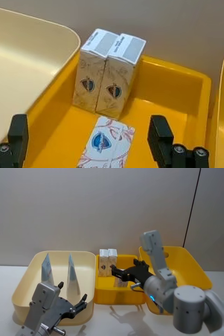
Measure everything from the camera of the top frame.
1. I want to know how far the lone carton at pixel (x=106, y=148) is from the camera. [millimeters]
246 mm or so.
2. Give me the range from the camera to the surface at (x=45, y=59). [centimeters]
I'd estimate 48.2 cm.
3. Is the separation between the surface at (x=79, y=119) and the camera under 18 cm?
no
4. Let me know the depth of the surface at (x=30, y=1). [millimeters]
It's about 441 mm away.
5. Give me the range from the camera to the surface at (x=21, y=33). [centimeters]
It's 47.3 cm away.
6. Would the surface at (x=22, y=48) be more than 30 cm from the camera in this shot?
yes
